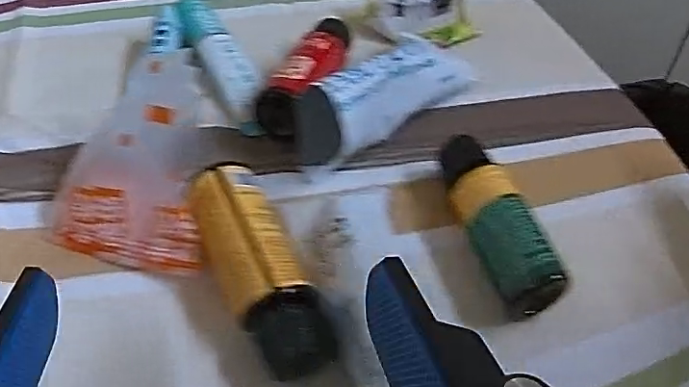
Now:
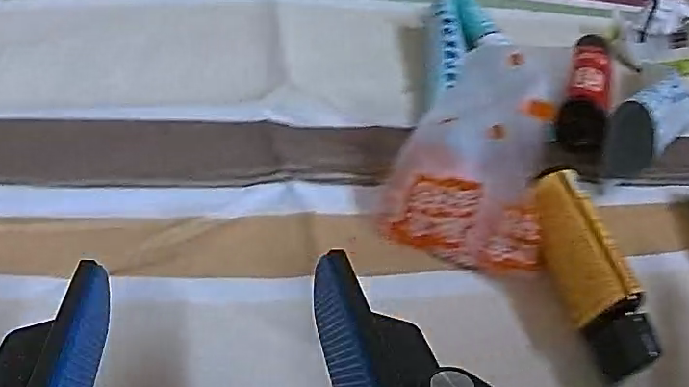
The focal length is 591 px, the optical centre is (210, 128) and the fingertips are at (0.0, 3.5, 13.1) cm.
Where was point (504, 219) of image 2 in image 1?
[158, 220]
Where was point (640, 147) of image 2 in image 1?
[329, 132]
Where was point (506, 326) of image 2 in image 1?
[174, 323]
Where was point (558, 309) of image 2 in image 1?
[220, 305]
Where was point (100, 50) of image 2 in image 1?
out of view
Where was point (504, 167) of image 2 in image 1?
[143, 173]
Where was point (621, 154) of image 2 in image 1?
[315, 141]
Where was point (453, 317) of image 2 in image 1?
[125, 315]
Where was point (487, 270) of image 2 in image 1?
[151, 269]
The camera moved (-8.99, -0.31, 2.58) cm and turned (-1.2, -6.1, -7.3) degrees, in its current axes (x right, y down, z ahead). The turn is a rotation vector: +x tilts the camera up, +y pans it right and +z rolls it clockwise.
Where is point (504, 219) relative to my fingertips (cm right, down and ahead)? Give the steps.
Match in image 1: (158, 220)
Lens distortion: too large to triangulate
Depth ≈ 16.2 cm
Right of the camera ≈ 8.9 cm
Down from the camera ≈ 2.8 cm
From the fingertips = (right, down, depth) - fingertips = (8.9, 2.8, 16.2) - (0.0, 3.5, 13.1) = (8.9, -0.7, 3.1) cm
Would closing now pinch that exact spot? no
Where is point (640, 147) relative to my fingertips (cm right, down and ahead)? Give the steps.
Match in image 1: (329, 132)
Lens distortion: too large to triangulate
Depth ≈ 16.8 cm
Right of the camera ≈ 15.1 cm
Down from the camera ≈ 0.7 cm
From the fingertips = (right, down, depth) - fingertips = (15.1, 0.7, 16.8) - (0.0, 3.5, 13.1) = (15.1, -2.8, 3.7) cm
Would closing now pinch that exact spot? no
